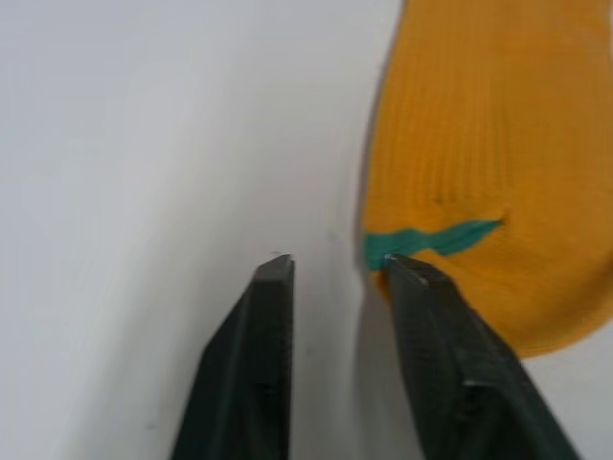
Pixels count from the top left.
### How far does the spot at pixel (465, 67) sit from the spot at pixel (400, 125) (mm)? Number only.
35

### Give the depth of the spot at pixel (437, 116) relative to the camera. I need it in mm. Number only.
118

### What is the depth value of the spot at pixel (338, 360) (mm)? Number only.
92

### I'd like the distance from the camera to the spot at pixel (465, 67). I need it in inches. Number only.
5.0

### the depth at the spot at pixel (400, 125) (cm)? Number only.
11.6

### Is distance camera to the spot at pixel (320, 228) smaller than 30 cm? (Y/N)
Y

